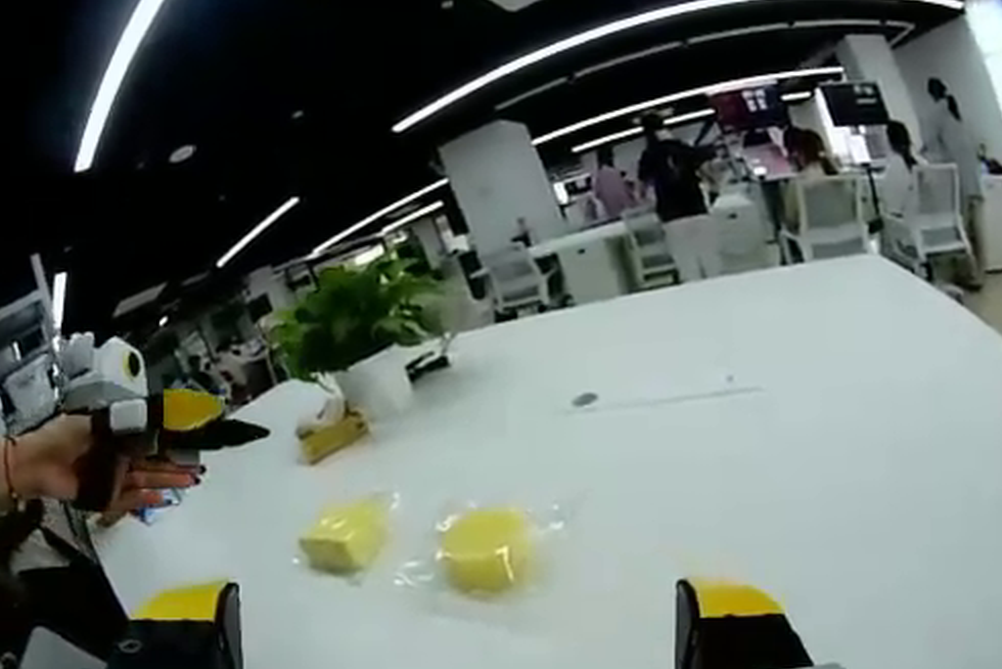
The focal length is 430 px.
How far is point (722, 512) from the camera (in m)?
0.30
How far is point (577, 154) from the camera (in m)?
5.09
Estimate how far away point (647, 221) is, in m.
2.67
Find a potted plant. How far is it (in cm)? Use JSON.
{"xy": [342, 332], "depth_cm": 75.0}
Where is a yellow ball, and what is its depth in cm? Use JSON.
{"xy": [487, 543], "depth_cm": 34.4}
